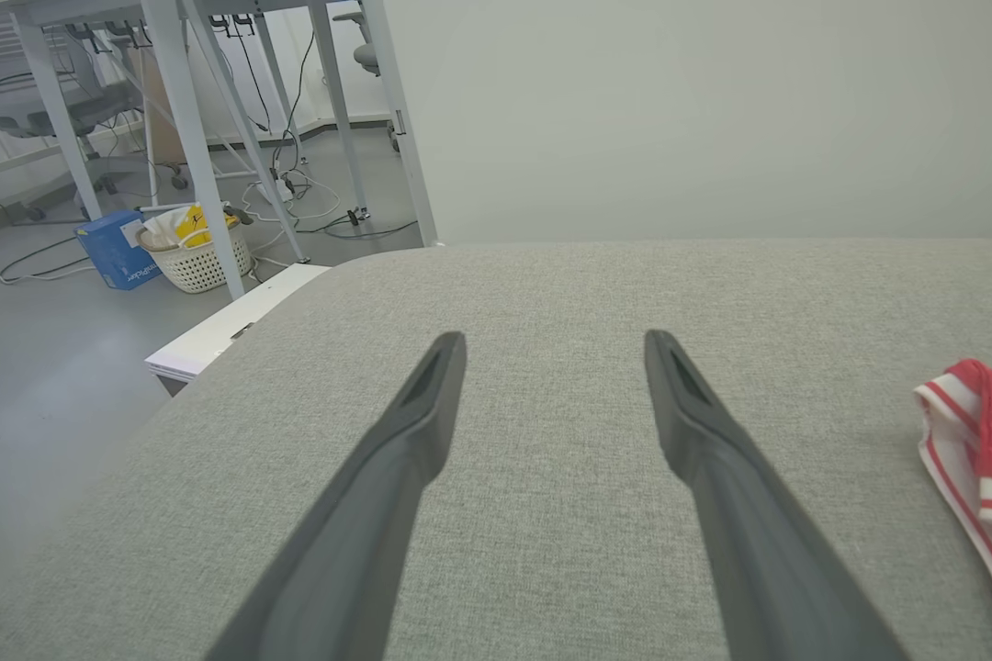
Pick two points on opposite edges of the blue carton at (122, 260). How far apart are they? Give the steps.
True span ≈ 22.7 cm
Opposite edges: (105, 216), (134, 287)
Span in the image = √((134 − 105)² + (287 − 216)²) = 77 px
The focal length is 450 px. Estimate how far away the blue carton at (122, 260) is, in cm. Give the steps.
Depth = focal length × true span ÷ span in the image = 450 × 22.7 ÷ 77 = 132.7 cm
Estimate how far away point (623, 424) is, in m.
0.243
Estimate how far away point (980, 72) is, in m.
0.492
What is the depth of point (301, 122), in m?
2.654
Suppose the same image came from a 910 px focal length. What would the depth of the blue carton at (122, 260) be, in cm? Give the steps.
Depth = focal length × true span ÷ span in the image = 910 × 22.7 ÷ 77 = 268.3 cm
